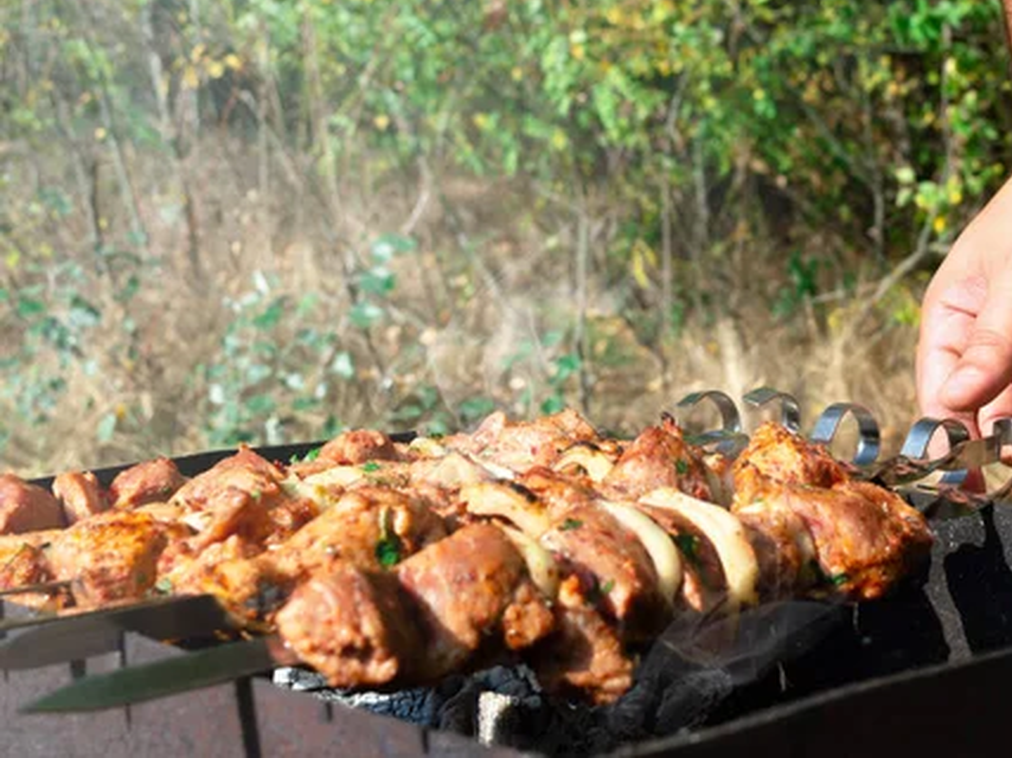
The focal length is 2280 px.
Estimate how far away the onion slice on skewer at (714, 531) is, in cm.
91.7
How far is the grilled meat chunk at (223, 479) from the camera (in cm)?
98.0
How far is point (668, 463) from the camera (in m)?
0.988
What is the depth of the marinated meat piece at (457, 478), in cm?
98.8
